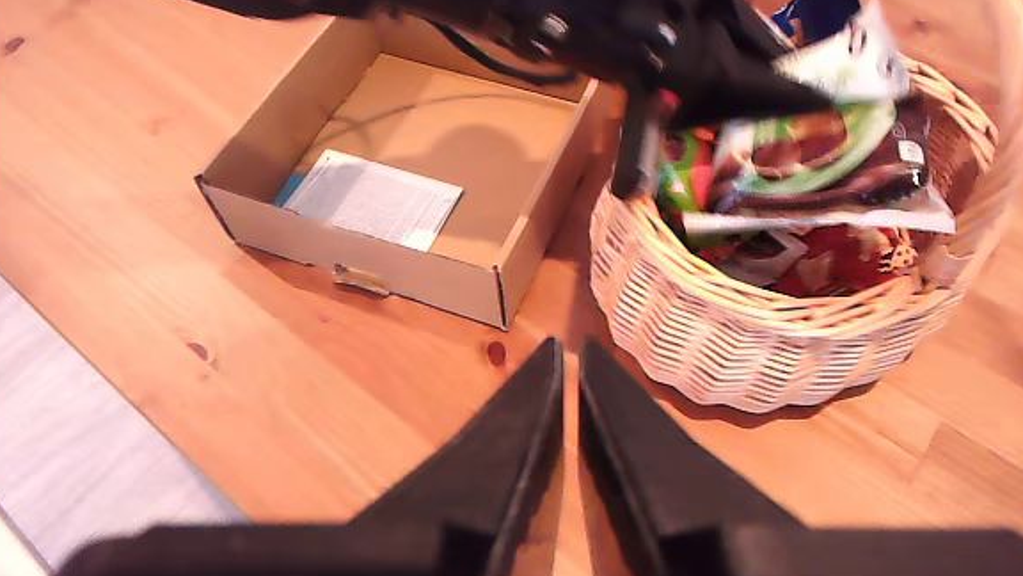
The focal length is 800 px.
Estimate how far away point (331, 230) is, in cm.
46.0
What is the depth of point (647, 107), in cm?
32.9
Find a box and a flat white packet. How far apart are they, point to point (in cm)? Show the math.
Box: pixel (279, 120), depth ≈ 53.6 cm
Flat white packet: pixel (370, 200), depth ≈ 54.7 cm
Gap in the image plane ≈ 7.8 cm
Depth gap = 54.7 − 53.6 = 1.1 cm
Distance = √(gap in the image plane² + depth gap²) = √(7.8² + 1.1²) = 7.9 cm
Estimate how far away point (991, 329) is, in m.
0.483
